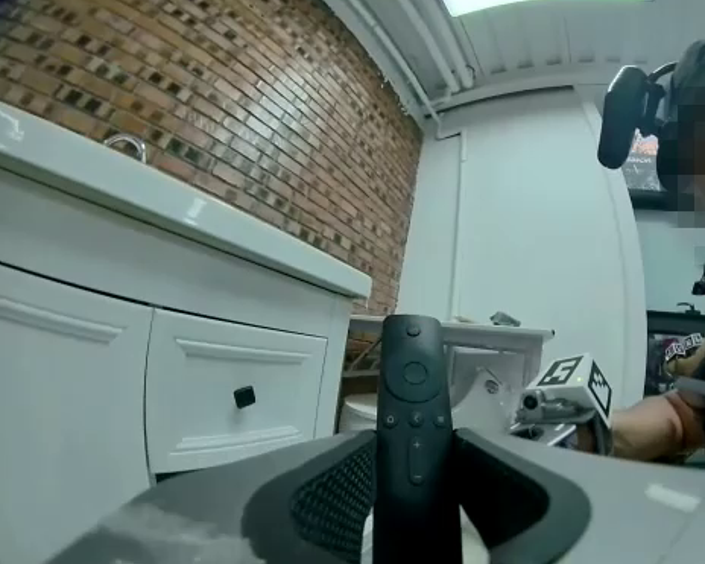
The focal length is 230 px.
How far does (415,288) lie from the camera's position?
1.467 metres

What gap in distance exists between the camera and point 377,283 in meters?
1.369

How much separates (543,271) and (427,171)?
123.3cm

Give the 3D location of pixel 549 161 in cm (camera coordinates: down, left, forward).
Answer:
(-85.4, -123.0, 109.3)

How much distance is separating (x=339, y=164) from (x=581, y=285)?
138.9 cm

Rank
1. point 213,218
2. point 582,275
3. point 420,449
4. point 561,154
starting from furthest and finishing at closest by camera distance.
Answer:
point 561,154
point 582,275
point 213,218
point 420,449

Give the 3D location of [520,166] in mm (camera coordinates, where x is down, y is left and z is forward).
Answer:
(-832, -1082, 1225)

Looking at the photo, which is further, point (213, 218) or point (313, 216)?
point (313, 216)

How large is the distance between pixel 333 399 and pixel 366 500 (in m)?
0.415

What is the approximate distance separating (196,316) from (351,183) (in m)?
1.097

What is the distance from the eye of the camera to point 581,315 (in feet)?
2.507

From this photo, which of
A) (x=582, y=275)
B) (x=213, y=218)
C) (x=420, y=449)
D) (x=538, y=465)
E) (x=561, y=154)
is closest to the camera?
(x=538, y=465)

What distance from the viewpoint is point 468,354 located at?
3.193ft

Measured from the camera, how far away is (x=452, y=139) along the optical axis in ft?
5.605

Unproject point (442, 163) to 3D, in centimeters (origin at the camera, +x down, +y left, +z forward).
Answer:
(-98.4, -68.7, 167.8)

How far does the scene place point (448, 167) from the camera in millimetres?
1621

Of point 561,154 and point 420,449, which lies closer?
point 420,449

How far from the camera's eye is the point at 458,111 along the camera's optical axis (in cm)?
178.1

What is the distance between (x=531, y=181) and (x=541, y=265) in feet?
1.983

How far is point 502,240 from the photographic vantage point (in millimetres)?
1172

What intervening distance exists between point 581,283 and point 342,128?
1500mm

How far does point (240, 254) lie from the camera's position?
33.9 cm

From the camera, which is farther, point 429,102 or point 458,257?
point 429,102
